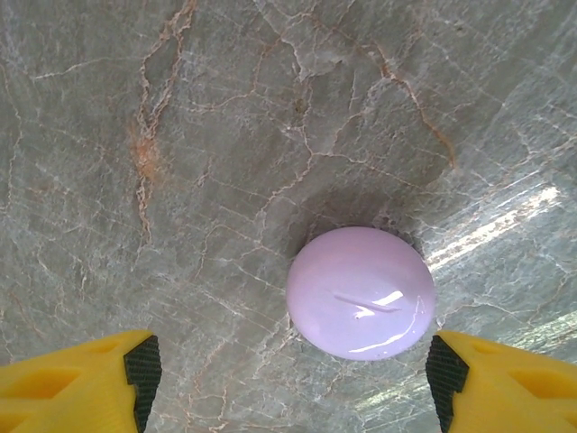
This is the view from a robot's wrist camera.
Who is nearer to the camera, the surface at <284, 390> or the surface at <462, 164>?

The surface at <462, 164> is nearer the lens.

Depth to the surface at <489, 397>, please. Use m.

0.065 m from the camera.

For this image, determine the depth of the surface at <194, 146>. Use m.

The camera is 0.119 m from the surface at <194, 146>.

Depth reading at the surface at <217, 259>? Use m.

That's 0.138 m.

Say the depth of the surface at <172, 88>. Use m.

Roughly 0.112 m from the viewpoint.

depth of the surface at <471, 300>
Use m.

That's 0.126 m.

